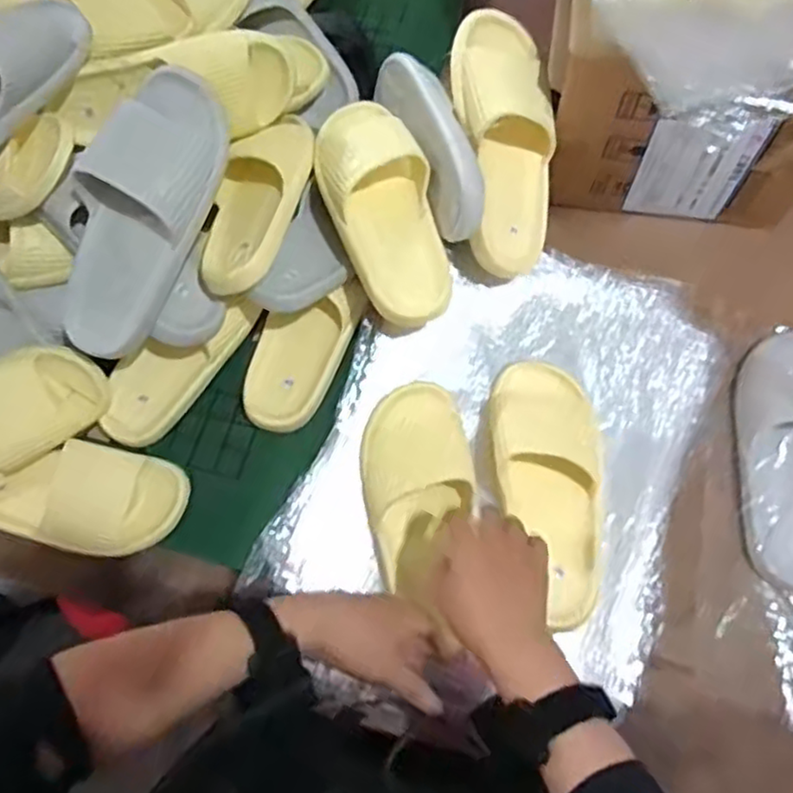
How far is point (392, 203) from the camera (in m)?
0.674
